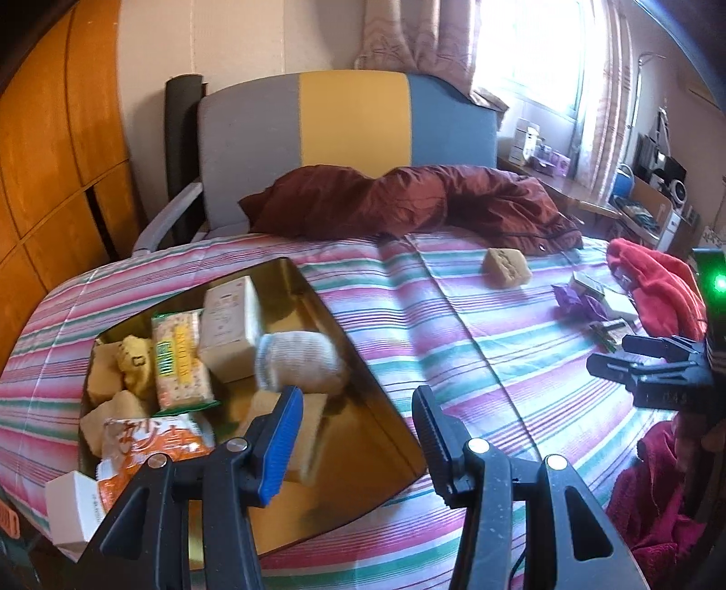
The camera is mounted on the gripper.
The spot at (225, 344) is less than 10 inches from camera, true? Yes.
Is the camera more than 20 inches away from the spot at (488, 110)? Yes.
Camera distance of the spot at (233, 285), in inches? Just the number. 10.7
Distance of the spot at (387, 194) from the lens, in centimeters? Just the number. 37.2
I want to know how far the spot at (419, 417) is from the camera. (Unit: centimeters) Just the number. 10.1
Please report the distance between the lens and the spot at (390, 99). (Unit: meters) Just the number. 0.737
